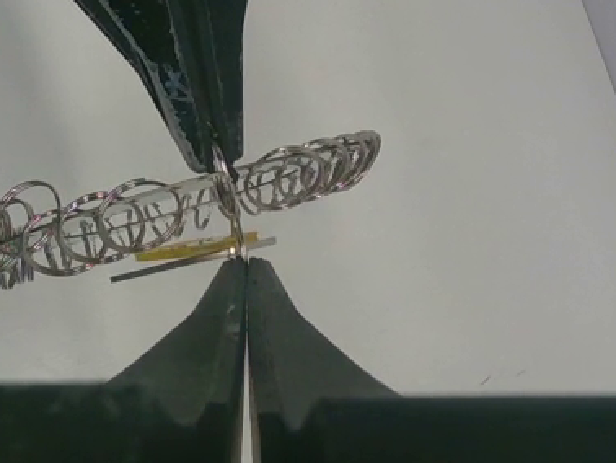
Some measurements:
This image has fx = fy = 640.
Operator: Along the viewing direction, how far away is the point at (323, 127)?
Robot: Around 21.2 inches
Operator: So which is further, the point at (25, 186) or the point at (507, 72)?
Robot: The point at (507, 72)
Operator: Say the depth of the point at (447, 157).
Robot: Around 23.5 inches
